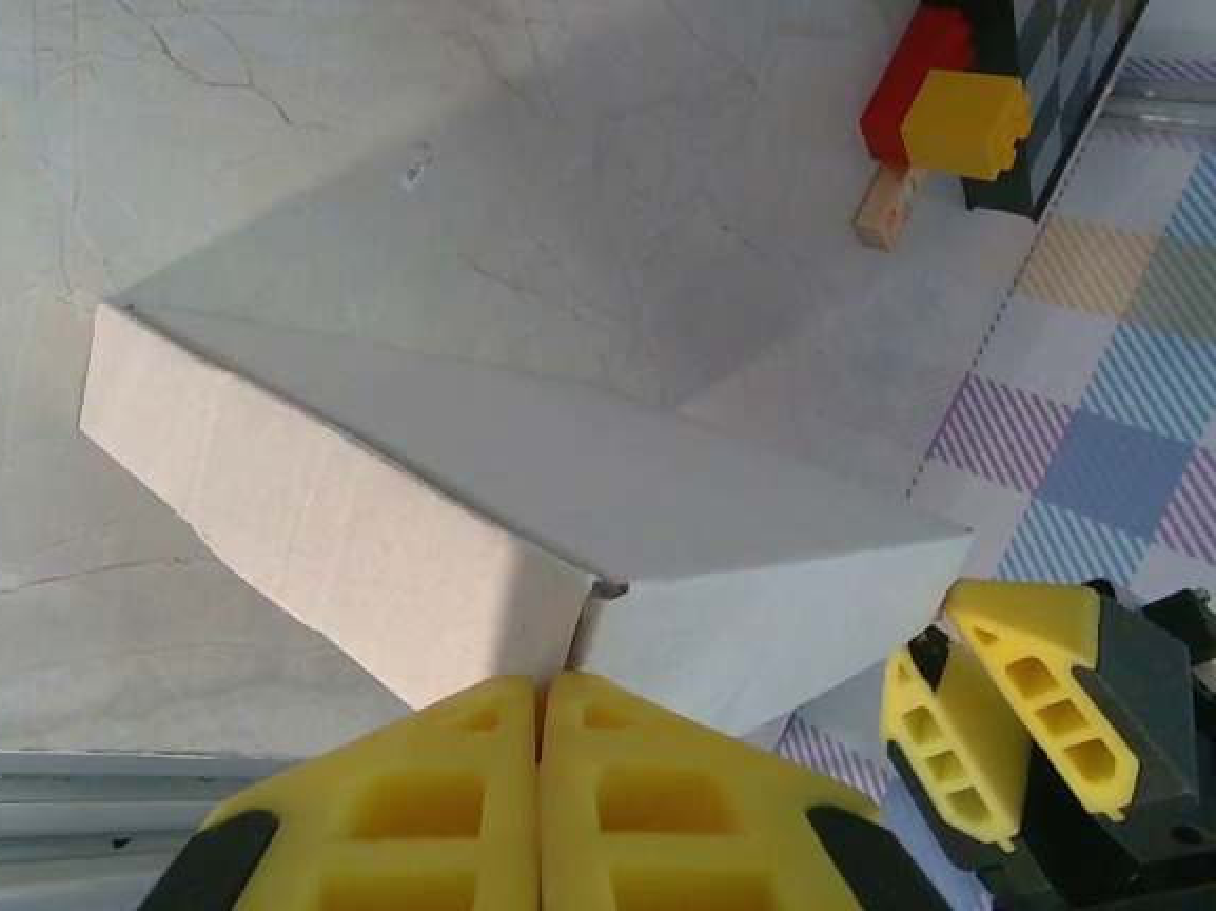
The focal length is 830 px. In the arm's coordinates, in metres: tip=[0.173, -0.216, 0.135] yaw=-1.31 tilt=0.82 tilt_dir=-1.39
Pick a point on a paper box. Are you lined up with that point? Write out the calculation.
Paper box: at (500, 511)
Where the gripper would land if it went straight down: (375, 599)
Offset right in the picture ≈ 0.013 m
Offset up in the picture ≈ 0.013 m
Picture right, in the arm's axes = (cos(yaw), sin(yaw)) = (cos(-1.31), sin(-1.31)) = (0.258, -0.966)
Picture up, in the arm's axes = (-sin(yaw), cos(yaw)) = (0.966, 0.258)
Move = offset right × picture right + offset up × picture up = 0.013 × (0.258, -0.966) + 0.013 × (0.966, 0.258) = (0.016, -0.009) m
Target = tip + move = (0.173, -0.216) + (0.016, -0.009) = (0.189, -0.225) m
Length of the move = √(0.016² + (-0.009)²) = 0.018 m
Lined up (within 0.02 m)? 0.018 < 0.02, so yes
